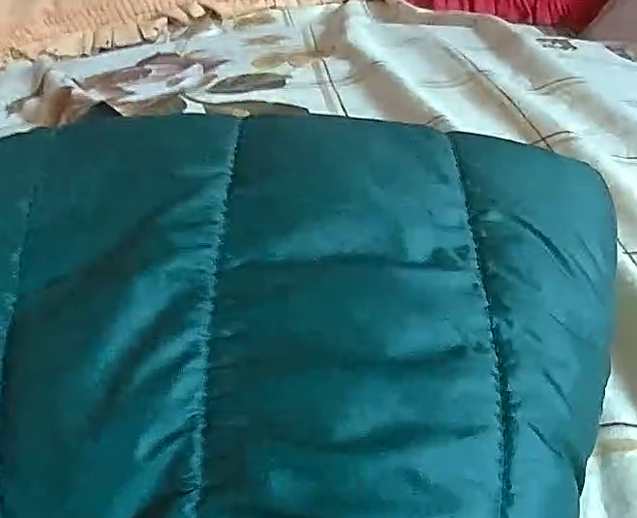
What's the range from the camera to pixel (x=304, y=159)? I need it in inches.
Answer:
Approximately 5.5in
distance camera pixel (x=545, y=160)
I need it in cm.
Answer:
Approximately 15.9cm
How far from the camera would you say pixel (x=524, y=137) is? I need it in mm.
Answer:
Approximately 314mm
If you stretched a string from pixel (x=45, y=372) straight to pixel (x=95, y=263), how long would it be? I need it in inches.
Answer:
Approximately 1.0in
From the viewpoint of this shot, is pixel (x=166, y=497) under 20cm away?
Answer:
Yes
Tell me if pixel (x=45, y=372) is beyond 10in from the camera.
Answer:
No
